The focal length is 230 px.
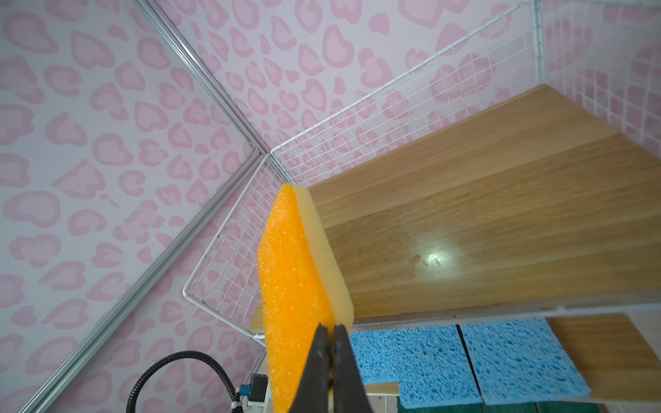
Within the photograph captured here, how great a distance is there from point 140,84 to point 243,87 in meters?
0.243

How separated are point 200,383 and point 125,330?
0.846 ft

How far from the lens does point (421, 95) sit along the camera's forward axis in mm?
453

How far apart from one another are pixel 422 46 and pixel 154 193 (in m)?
0.678

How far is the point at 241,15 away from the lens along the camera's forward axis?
1.673 feet

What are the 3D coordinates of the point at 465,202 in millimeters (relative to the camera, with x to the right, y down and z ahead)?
(103, -3, 175)

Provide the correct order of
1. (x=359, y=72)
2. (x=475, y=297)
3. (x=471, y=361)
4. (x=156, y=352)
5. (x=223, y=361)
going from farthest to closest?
(x=223, y=361), (x=156, y=352), (x=359, y=72), (x=471, y=361), (x=475, y=297)

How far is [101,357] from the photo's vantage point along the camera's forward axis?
0.517 m

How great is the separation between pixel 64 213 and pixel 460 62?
0.817m

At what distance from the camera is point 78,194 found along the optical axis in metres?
0.499

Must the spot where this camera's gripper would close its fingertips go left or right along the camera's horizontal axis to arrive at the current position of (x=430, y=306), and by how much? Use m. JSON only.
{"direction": "right", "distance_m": 0.063}

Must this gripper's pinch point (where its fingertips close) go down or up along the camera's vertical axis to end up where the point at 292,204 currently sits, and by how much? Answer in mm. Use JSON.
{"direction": "up", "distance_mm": 52}

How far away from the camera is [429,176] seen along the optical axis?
21.6cm

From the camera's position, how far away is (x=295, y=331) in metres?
0.110

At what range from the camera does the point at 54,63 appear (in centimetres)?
47.7

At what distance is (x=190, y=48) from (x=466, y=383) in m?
0.857

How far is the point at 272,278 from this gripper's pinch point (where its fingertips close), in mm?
61

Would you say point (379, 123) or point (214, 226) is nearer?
point (379, 123)

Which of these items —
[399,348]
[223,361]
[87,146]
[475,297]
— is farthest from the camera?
[223,361]

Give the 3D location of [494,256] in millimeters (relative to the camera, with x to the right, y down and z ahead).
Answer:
(99, 28, 139)

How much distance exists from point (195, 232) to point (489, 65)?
2.371 feet

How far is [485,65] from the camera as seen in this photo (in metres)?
0.376

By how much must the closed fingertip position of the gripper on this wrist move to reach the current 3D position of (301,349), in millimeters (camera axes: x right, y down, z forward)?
(-11, 8, 8)

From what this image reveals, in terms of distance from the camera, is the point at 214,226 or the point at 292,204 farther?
the point at 214,226

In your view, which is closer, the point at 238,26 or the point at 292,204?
the point at 292,204

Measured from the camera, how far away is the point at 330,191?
0.297 metres

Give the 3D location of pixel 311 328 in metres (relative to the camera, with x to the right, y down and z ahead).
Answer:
(-0.007, 0.047, 0.097)
